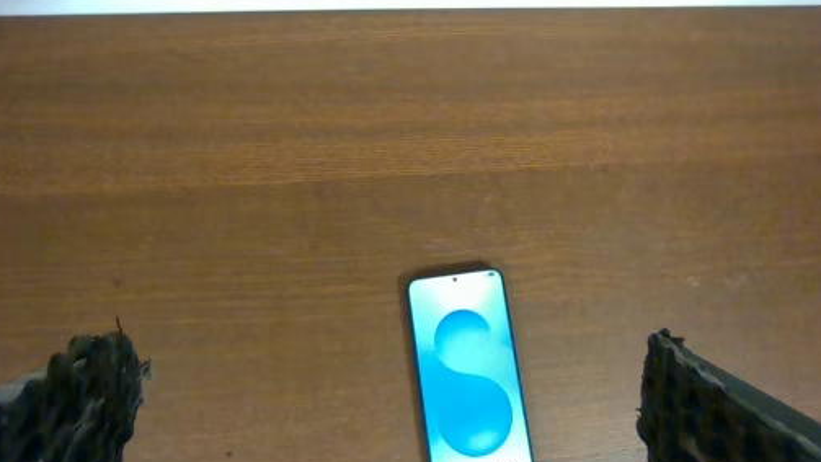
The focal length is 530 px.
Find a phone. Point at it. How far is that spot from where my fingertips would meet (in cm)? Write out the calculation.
Where the fingertips would meet: at (395, 366), depth ≈ 9.5 cm
Phone: at (474, 413), depth ≈ 38.5 cm
Ahead = object depth − fingertip depth = 38.5 − 9.5 = 29.0 cm
Right of the fingertips ≈ 5.4 cm
Down from the fingertips ≈ 13.7 cm
Total distance = √(ahead² + right² + down²) = √(29.0² + 5.4² + 13.7²) = 32.5 cm
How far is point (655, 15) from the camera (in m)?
0.493
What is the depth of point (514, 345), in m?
0.408
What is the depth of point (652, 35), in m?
0.487
